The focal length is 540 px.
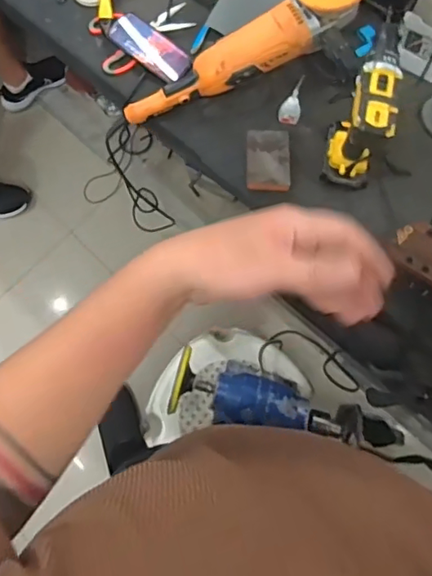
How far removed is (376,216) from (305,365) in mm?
709

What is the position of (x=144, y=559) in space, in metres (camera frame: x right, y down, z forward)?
(-0.030, 0.104, 0.247)

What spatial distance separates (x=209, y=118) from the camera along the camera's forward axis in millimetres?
920

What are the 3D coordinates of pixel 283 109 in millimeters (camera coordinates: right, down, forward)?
(116, -304, 876)

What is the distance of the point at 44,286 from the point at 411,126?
1.189 metres

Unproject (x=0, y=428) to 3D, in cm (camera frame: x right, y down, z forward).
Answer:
(-15.1, 9.2, 39.7)

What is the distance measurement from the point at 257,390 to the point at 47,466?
24.14 inches

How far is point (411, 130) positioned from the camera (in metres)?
0.895

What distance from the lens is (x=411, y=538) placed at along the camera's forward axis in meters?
0.335

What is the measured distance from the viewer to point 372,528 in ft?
1.099

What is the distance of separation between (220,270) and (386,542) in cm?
18.6

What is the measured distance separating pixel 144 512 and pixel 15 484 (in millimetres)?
165

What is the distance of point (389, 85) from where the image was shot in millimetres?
706

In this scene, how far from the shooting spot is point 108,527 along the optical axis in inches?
10.33

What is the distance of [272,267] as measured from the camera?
41.0 centimetres

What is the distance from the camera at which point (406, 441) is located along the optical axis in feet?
5.096

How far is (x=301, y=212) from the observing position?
1.391ft
